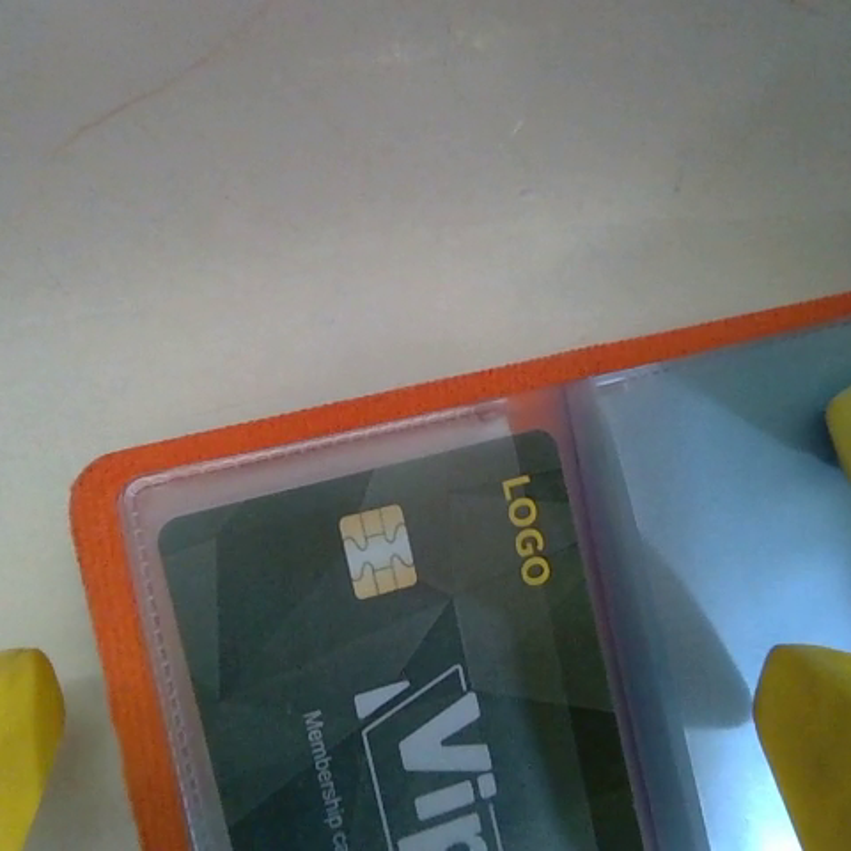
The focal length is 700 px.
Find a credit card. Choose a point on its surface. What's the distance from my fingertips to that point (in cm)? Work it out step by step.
Where the fingertips would meet: pixel (406, 683), depth ≈ 9.4 cm
Credit card: pixel (387, 630), depth ≈ 9.3 cm
Ahead = object depth - fingertip depth = 9.3 - 9.4 = -0.1 cm
Right of the fingertips ≈ -0.3 cm
Down from the fingertips ≈ -0.8 cm
Distance = √(ahead² + right² + down²) = √((-0.1)² + (-0.3)² + (-0.8)²) = 0.9 cm
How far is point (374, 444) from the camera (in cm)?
9.6
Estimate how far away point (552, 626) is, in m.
0.10
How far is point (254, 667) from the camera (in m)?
0.09
